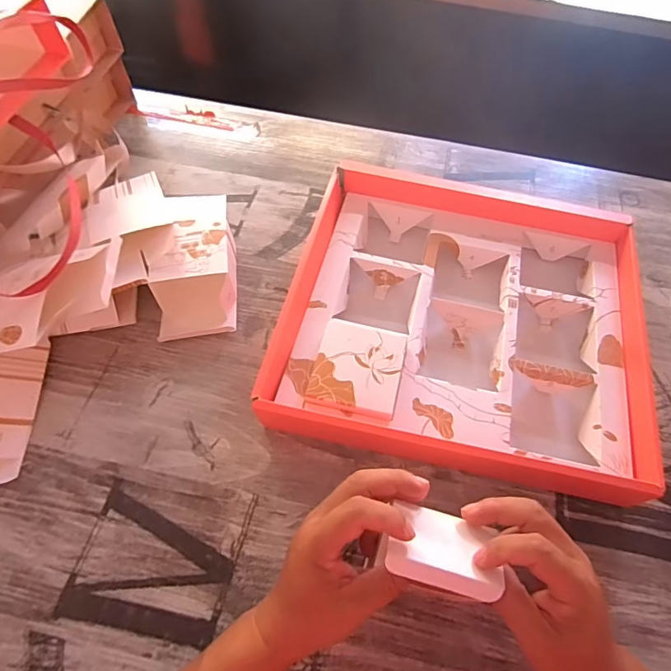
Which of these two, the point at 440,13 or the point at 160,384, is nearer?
the point at 160,384

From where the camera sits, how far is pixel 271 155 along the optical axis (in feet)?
2.333

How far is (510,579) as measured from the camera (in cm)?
33.1

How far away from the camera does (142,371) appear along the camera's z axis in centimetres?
53.4

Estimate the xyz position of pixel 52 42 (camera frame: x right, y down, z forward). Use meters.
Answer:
(-0.334, -0.351, 0.576)

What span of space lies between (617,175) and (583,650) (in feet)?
2.155

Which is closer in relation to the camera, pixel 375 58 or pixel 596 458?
pixel 596 458

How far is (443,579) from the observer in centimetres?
32.5

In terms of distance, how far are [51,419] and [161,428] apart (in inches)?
4.37

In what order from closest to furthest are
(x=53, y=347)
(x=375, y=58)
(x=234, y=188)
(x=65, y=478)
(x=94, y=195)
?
(x=65, y=478) < (x=53, y=347) < (x=94, y=195) < (x=234, y=188) < (x=375, y=58)

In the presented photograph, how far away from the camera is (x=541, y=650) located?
1.037ft

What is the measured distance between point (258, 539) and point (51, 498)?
19.9 cm

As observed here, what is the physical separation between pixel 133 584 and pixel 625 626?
0.431 m

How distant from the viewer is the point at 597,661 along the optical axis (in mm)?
309

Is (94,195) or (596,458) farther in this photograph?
(94,195)

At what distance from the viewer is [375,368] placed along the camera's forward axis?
467 millimetres

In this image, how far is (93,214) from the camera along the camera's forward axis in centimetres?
56.8

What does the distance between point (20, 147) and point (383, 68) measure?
142.6 centimetres

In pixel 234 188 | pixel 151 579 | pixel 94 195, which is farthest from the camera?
pixel 234 188

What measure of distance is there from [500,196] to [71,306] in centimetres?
49.7

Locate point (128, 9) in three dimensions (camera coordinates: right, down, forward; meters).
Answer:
(-0.719, -1.146, 1.663)

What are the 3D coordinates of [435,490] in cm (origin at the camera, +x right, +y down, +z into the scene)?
(10.1, 15.2, 46.5)

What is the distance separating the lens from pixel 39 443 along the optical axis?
0.496 meters
